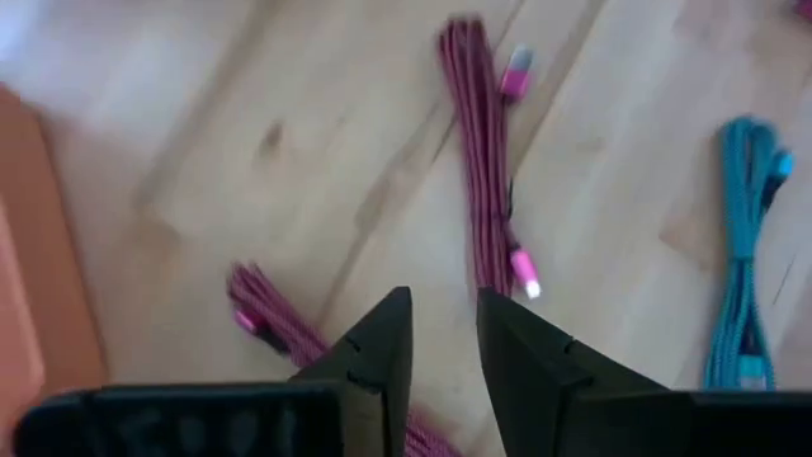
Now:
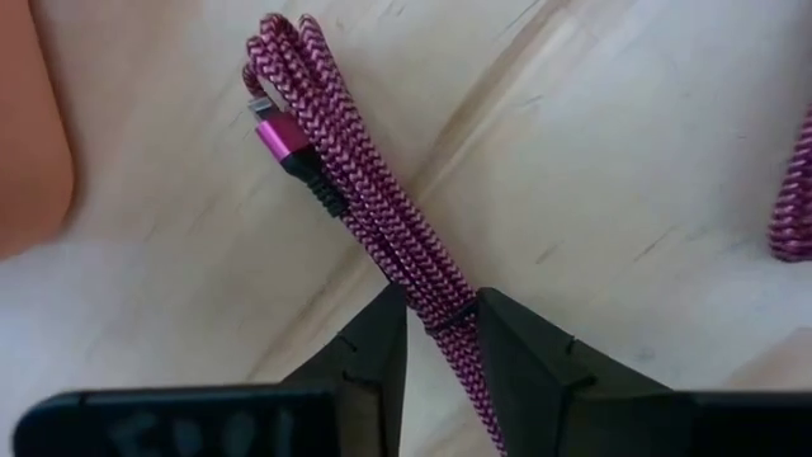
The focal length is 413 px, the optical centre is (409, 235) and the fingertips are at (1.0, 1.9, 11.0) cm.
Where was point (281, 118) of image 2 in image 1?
[249, 309]
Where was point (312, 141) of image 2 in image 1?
[266, 317]
